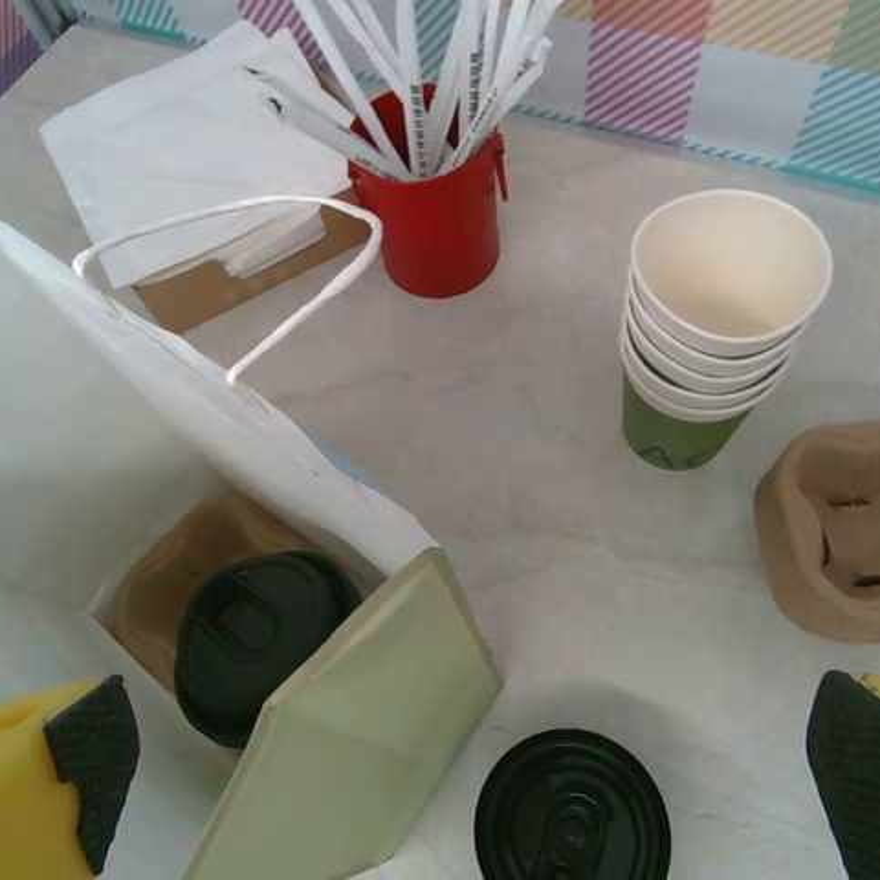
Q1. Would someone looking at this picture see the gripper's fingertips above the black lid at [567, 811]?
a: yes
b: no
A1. a

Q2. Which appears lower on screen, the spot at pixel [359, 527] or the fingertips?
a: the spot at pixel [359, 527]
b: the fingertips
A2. b

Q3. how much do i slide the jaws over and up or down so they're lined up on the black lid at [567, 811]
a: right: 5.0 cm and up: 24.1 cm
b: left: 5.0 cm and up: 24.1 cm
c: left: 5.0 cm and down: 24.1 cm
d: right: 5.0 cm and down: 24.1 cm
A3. d

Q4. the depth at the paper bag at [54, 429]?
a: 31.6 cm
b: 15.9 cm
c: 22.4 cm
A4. a

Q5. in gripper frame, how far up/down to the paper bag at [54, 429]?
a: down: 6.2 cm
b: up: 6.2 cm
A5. a

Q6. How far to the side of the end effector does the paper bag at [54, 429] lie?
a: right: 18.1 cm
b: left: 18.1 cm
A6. b

